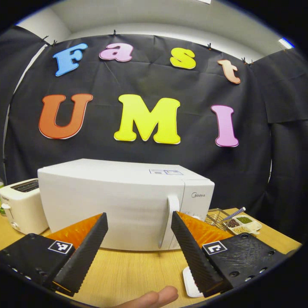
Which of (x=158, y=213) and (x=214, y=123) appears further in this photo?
(x=214, y=123)

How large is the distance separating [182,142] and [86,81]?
2.097 feet

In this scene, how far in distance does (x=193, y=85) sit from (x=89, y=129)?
0.648m

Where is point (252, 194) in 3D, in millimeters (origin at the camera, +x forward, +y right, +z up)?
(691, 654, -289)

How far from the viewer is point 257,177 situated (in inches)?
27.11

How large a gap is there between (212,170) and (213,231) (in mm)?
636

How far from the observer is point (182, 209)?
9.85 inches

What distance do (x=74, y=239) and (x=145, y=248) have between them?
0.261 m

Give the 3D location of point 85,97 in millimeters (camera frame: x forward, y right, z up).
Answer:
(586, -346, 333)

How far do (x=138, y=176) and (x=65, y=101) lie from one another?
2.050 ft

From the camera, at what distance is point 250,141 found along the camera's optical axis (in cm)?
69.5

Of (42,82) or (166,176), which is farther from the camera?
(42,82)

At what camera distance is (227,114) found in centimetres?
68.9

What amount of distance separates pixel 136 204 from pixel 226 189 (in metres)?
0.638

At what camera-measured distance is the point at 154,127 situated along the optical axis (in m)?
0.651

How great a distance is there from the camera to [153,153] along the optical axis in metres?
0.646

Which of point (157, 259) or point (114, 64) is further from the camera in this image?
point (114, 64)

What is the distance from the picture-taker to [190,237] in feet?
0.284

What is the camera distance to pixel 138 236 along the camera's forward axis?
249 millimetres

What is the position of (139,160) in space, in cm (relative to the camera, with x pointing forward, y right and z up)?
(63.4, -6.8, -3.3)

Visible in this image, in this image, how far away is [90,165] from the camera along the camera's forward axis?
1.153ft
